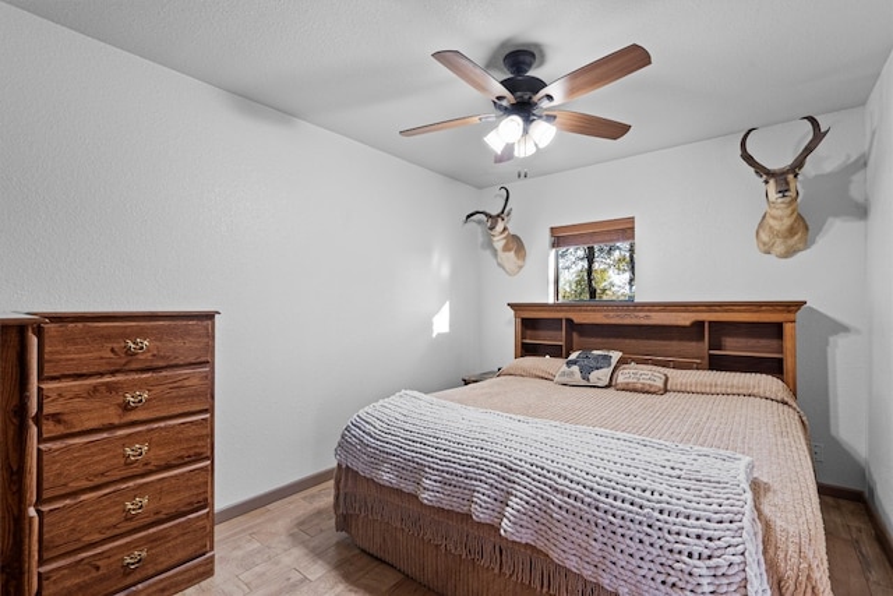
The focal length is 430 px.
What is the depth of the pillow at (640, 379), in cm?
299.8
